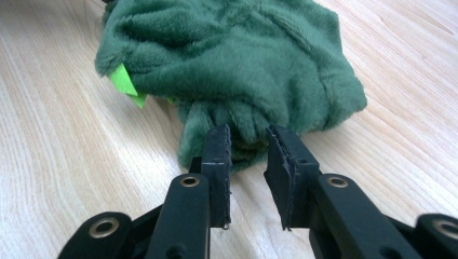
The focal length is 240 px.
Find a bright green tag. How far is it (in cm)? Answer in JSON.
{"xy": [120, 78], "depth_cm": 11.8}
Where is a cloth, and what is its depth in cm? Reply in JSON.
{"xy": [242, 57], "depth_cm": 11.4}
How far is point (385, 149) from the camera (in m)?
0.158
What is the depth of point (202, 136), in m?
0.096
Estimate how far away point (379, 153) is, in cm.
15.6
